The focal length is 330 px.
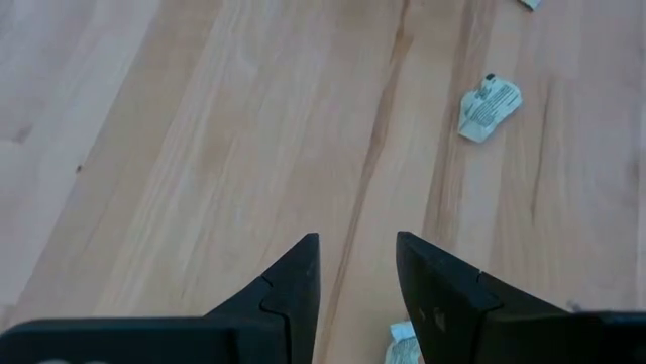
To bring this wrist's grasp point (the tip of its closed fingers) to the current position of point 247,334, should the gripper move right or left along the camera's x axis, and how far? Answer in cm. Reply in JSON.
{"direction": "left", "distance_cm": 1.9}

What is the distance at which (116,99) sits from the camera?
23.3 cm

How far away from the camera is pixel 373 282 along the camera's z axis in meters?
0.20

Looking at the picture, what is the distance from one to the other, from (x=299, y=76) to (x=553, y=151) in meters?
0.19

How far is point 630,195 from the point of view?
0.22 metres

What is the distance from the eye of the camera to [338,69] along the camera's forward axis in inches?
9.56

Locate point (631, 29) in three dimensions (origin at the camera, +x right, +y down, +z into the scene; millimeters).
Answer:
(241, -123, 256)

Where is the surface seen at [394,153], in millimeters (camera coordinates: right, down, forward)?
(47, -22, 226)

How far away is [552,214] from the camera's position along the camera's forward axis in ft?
0.71

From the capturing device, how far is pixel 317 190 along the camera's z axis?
8.60 inches

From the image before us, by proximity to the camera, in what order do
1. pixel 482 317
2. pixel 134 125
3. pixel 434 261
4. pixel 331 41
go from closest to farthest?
pixel 482 317, pixel 434 261, pixel 134 125, pixel 331 41

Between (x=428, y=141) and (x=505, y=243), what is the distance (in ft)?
0.28

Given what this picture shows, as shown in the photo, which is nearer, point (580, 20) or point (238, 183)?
point (238, 183)

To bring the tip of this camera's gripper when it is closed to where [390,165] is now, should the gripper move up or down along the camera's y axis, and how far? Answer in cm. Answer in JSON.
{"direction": "up", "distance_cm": 3.3}

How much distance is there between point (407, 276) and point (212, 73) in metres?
0.21

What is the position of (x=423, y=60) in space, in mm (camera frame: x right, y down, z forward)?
(74, -95, 246)

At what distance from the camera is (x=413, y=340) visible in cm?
19.0

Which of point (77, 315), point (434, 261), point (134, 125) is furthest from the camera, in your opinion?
point (134, 125)

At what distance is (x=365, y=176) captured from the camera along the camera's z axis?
0.22m

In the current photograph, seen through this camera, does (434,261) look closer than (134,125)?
Yes

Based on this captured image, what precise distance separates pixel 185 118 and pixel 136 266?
0.339 feet

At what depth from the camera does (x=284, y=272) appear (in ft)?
0.25

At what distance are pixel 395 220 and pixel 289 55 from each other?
145mm

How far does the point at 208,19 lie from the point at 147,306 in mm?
211

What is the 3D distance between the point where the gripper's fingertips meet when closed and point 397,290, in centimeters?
11.0

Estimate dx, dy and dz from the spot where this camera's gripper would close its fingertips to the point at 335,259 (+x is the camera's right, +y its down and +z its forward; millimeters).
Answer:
(-4, 28, 98)
